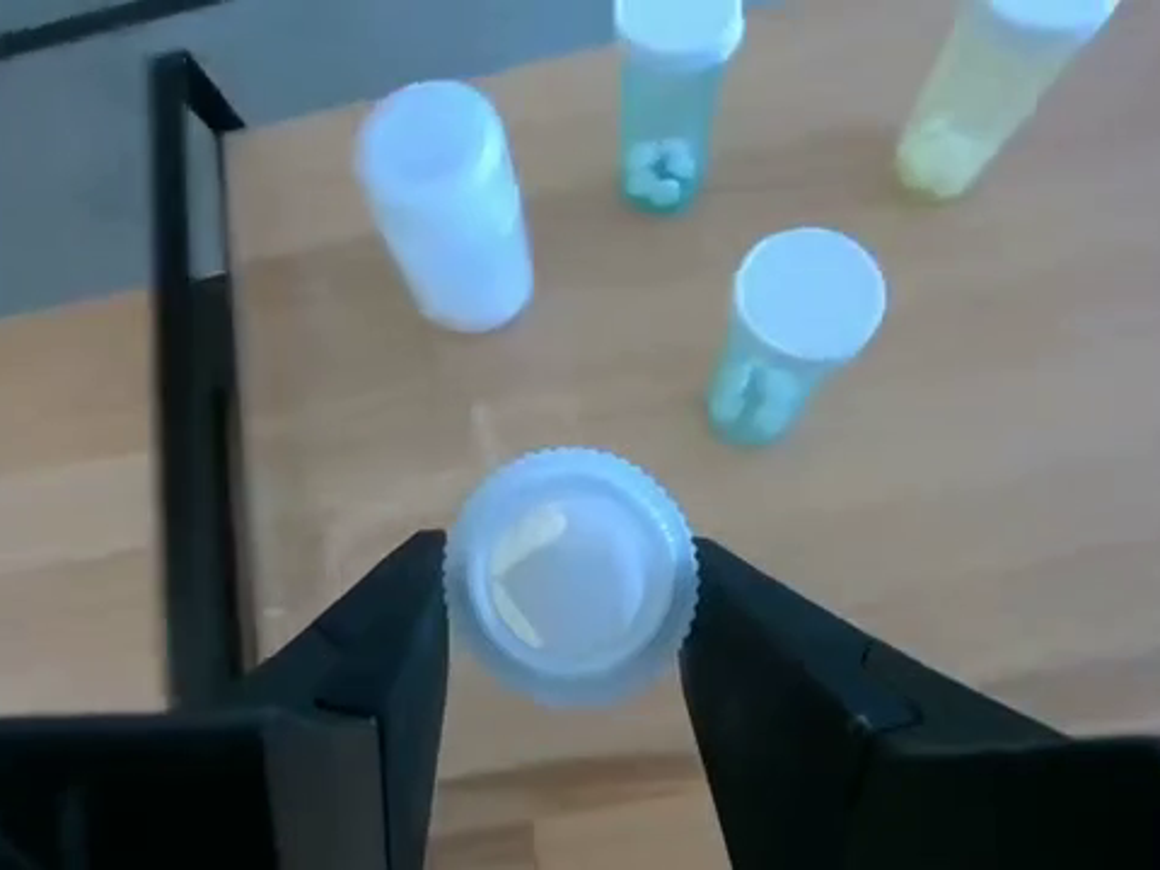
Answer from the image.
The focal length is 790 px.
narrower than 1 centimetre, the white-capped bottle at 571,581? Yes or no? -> No
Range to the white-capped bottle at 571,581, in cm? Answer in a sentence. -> Along the camera's viewing axis, the white-capped bottle at 571,581 is 9.5 centimetres out.
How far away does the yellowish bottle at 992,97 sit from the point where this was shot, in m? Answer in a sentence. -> In camera coordinates, the yellowish bottle at 992,97 has a depth of 0.173 metres.
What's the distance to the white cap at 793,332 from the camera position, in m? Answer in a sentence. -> The white cap at 793,332 sits 0.139 metres from the camera.
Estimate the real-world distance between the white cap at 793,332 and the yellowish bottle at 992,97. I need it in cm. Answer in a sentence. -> The distance separating the white cap at 793,332 and the yellowish bottle at 992,97 is roughly 8.8 centimetres.
